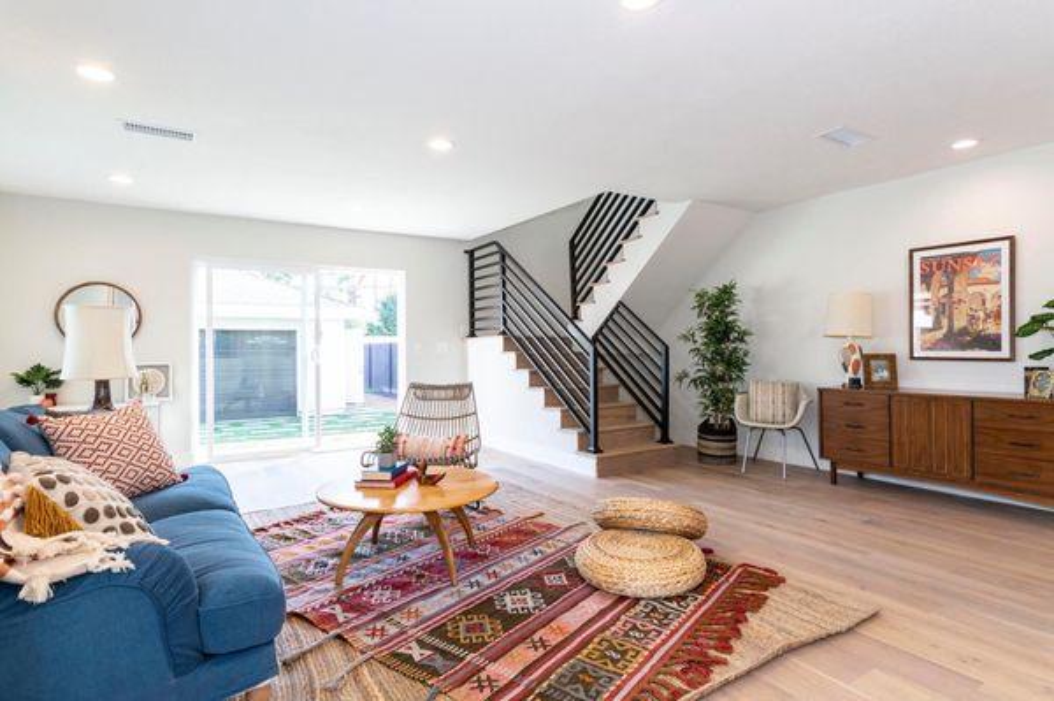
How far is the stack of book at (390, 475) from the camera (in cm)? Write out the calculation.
Opposite edges: (355, 485), (418, 470)
Real size ≈ 34.8 cm
Size in the image = √((418 - 355)² + (485 - 470)²) = 65 px
Focal length ≈ 570 px
Distance from the camera = focal length · real size / size in the image = 570 · 34.8 / 65 = 305.2 cm
